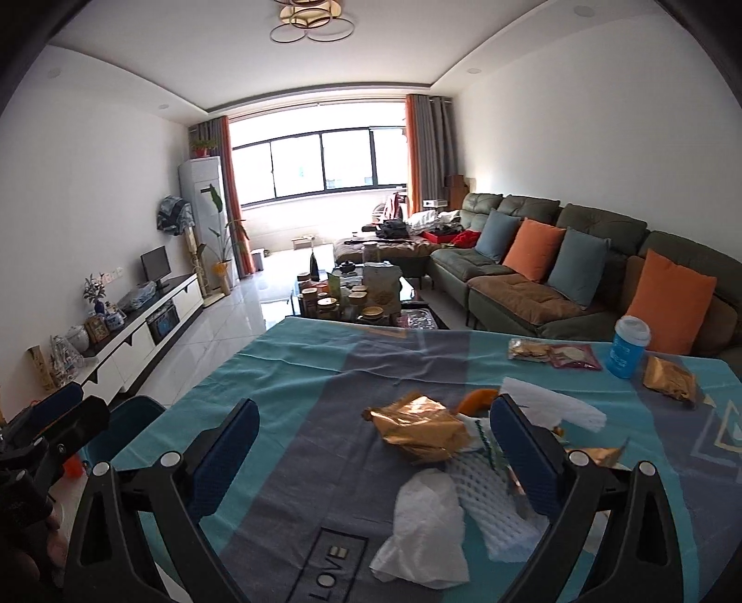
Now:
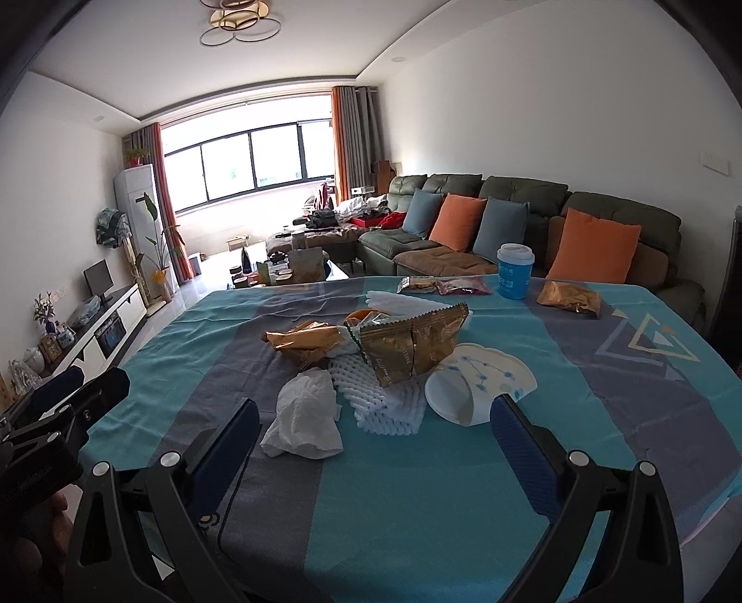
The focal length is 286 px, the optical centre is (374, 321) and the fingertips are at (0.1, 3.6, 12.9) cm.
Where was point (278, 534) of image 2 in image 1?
out of view
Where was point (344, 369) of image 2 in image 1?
[469, 477]
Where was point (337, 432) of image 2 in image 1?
[464, 562]
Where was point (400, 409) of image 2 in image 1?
[535, 538]
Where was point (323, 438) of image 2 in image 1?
[448, 569]
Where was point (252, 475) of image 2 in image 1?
[360, 600]
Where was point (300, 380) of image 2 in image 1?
[422, 494]
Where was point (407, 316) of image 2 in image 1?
[550, 421]
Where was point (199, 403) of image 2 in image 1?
[281, 492]
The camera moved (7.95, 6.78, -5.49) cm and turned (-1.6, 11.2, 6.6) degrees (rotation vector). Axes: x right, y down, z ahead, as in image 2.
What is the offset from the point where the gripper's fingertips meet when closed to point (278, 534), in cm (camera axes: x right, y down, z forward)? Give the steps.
Match in image 1: out of view, so can't triangulate
Estimated depth ≈ 13.5 cm
Right of the camera ≈ -6.1 cm
Down from the camera ≈ 13.4 cm
From the fingertips = (right, down, depth) − fingertips = (-6.1, 13.4, 13.5) − (0.1, 3.6, 12.9) = (-6.2, 9.8, 0.6) cm
Would the fingertips close on that exact spot? no
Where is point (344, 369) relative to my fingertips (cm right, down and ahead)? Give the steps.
Match in image 1: (469, 477)
Lens distortion: too large to triangulate
Estimated depth ≈ 27.4 cm
Right of the camera = (x − centre x) × depth / focal length = (344 − 374) × 27.4 / 286 = -2.9 cm
Down from the camera = (y − centre y) × depth / focal length = (369 − 321) × 27.4 / 286 = 4.6 cm
From the fingertips = (right, down, depth) − fingertips = (-2.9, 4.6, 27.4) − (0.1, 3.6, 12.9) = (-3.0, 1.0, 14.5) cm
Would the fingertips close on that exact spot? no
